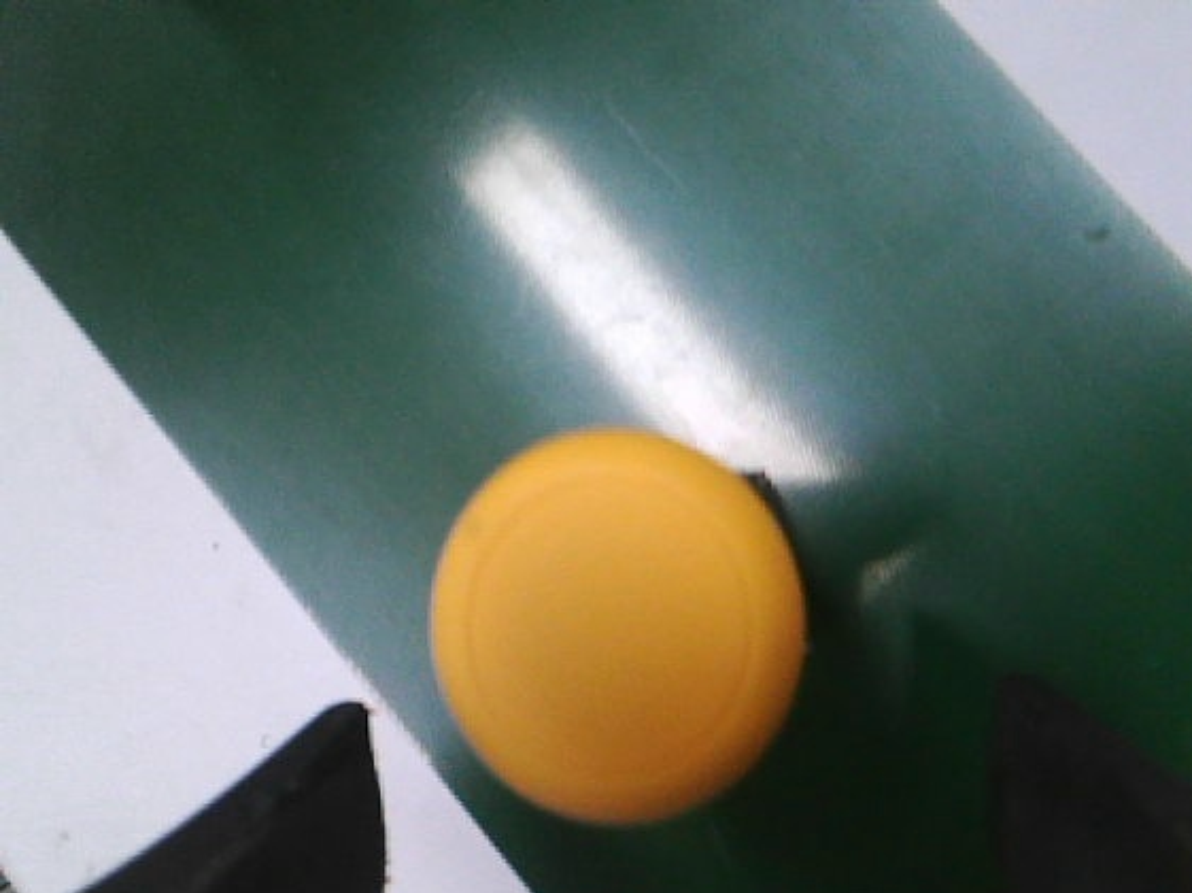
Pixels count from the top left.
Jaw opening for the yellow button at (617, 607) (cm)? Round it. Answer in a sentence. -> That'd be about 4 cm.
Estimate the camera's range to the yellow button at (617, 607). Give it in cm. Round it. Answer in a sentence. -> It's 12 cm away.
